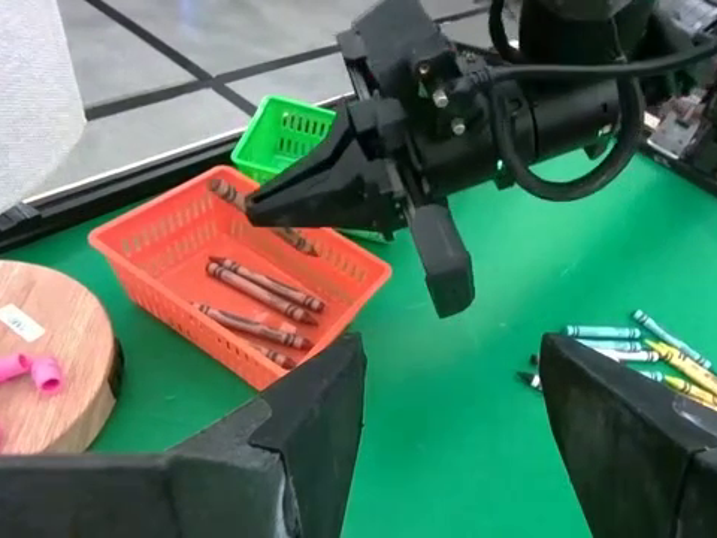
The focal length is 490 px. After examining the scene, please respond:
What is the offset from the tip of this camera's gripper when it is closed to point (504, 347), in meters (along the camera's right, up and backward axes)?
(0.090, -0.040, -0.252)

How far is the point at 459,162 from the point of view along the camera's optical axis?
0.233 meters

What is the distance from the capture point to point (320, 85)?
1.583 m

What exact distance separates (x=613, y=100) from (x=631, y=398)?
0.705 ft

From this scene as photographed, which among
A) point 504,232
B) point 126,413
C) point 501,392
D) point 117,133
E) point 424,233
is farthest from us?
point 117,133

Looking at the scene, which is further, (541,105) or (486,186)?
(486,186)

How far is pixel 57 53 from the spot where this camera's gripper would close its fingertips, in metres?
0.145

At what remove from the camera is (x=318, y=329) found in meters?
0.325

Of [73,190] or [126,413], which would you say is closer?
[126,413]

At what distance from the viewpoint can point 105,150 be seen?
118.2 cm

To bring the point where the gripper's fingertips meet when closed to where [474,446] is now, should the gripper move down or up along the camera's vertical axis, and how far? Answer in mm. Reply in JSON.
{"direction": "down", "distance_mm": 92}

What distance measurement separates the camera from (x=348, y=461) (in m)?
0.089

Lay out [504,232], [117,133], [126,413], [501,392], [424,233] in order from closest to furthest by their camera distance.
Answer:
1. [424,233]
2. [126,413]
3. [501,392]
4. [504,232]
5. [117,133]

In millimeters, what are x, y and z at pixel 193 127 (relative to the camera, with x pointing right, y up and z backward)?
(-426, 368, -1310)

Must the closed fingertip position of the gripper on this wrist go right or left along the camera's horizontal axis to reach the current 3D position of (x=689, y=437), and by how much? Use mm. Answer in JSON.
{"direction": "right", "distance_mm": 20}

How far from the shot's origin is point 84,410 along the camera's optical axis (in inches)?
9.54

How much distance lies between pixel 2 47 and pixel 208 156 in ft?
0.948

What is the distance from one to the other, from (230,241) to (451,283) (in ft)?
0.670

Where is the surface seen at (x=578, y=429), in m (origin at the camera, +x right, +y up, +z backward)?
(0.039, -0.028, -0.081)

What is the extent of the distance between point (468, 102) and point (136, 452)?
9.41 inches

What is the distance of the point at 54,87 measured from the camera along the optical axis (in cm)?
15.1

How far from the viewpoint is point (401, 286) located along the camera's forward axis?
38.0cm

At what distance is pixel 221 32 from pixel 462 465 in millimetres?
1721

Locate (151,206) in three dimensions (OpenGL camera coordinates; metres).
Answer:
(-0.124, 0.037, -0.305)

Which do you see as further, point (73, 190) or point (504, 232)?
point (504, 232)

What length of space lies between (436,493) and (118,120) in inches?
49.92

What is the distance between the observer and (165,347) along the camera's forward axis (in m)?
0.301
